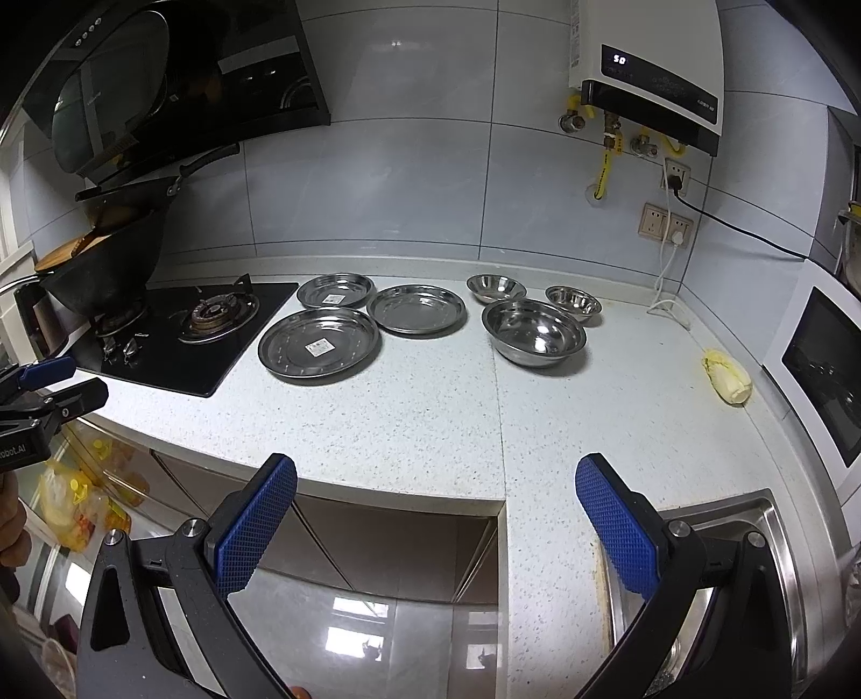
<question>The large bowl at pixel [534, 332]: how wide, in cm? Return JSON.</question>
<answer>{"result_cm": 16.4}</answer>
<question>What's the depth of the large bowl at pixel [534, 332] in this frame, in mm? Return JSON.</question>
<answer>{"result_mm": 540}</answer>
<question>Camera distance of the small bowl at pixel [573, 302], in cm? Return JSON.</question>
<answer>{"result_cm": 62.0}</answer>
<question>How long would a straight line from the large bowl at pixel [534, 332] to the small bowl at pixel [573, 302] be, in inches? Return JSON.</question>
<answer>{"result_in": 6.1}</answer>
